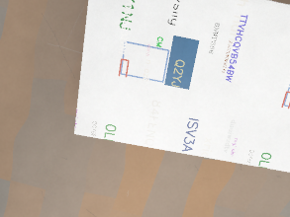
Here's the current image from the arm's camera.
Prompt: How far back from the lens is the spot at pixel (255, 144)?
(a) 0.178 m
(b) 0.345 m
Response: b

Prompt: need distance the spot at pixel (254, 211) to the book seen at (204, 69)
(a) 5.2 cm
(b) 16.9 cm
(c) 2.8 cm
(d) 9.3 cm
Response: b

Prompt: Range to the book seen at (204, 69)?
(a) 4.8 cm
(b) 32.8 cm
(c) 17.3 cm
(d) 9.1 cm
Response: b

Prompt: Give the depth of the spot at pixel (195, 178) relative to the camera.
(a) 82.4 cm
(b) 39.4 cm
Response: b

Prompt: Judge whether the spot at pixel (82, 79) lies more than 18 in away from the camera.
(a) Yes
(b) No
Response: b

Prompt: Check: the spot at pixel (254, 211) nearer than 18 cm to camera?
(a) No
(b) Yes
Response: a

